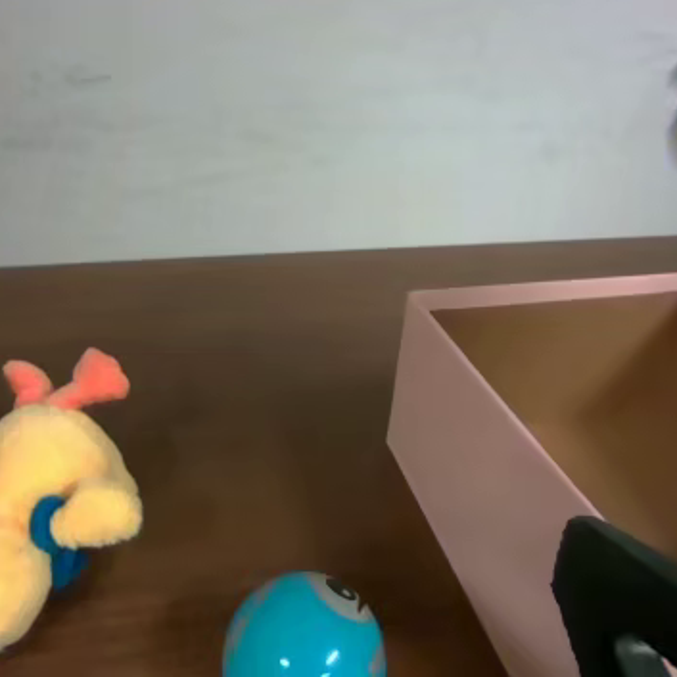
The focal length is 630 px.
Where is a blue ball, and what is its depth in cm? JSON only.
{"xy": [305, 630], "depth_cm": 20.7}
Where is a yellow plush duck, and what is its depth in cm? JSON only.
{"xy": [48, 497], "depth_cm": 26.7}
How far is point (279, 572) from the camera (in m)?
0.298
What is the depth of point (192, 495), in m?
0.342
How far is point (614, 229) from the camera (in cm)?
69.6
